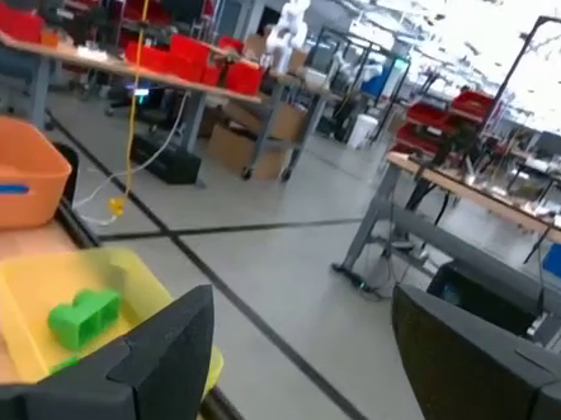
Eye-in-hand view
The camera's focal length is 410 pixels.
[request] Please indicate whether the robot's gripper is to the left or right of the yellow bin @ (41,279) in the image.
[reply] right
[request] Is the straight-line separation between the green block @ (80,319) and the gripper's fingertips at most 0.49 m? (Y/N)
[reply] Y
